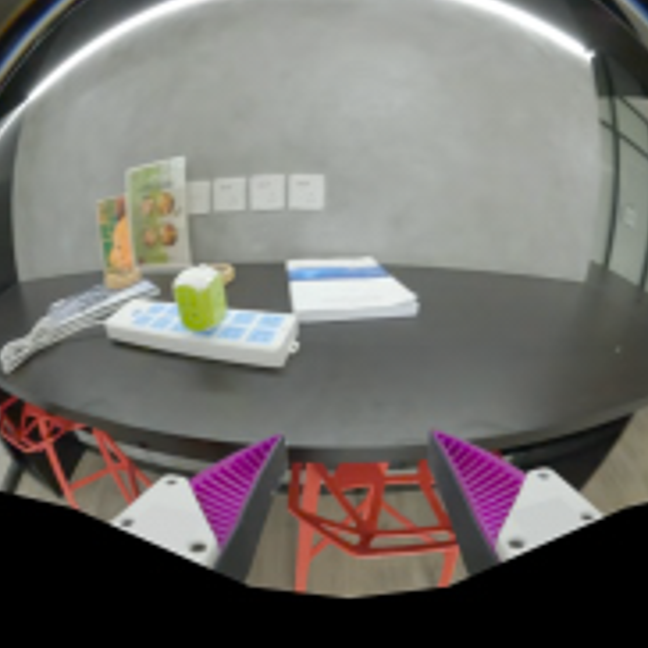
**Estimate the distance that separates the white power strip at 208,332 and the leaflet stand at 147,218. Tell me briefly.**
It comes to 54.3 centimetres.

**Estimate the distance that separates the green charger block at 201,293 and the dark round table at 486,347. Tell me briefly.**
It comes to 40.9 centimetres.

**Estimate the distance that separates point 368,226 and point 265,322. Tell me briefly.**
It comes to 46.2 centimetres.

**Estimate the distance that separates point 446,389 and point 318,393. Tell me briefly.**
It comes to 15.2 centimetres.

